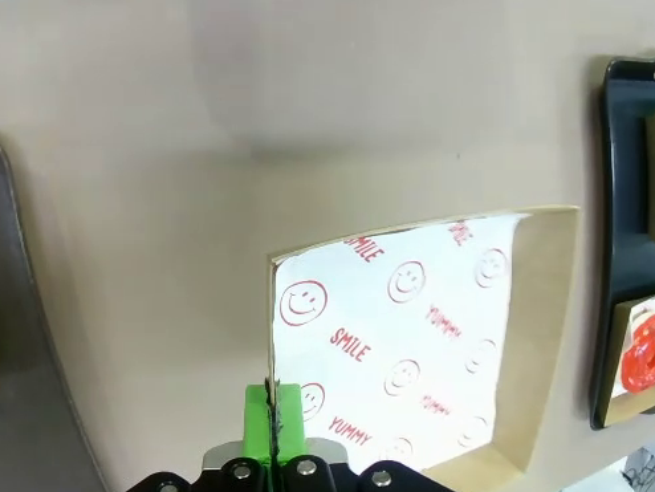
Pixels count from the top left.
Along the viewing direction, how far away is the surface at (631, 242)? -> It's about 17.5 inches away.
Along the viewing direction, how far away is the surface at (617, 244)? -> It's about 17.2 inches away.
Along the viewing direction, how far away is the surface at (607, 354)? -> It's about 17.2 inches away.
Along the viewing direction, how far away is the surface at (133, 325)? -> It's about 13.4 inches away.
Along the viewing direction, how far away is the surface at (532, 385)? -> It's about 8.3 inches away.
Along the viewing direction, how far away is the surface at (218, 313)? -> It's about 14.0 inches away.
